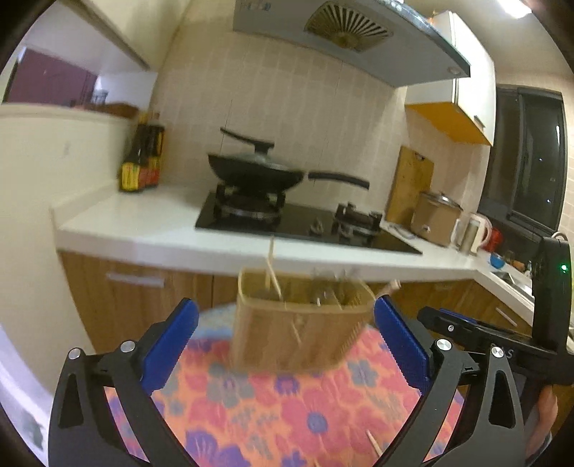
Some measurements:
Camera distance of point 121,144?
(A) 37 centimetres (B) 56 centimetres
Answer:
B
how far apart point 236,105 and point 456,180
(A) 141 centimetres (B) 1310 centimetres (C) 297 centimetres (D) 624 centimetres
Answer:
A
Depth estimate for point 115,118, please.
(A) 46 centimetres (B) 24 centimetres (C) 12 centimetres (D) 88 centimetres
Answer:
A
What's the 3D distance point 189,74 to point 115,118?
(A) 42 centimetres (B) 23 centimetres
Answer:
A
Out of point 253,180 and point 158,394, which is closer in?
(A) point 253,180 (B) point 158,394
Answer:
B
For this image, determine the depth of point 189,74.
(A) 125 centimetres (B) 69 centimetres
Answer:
B
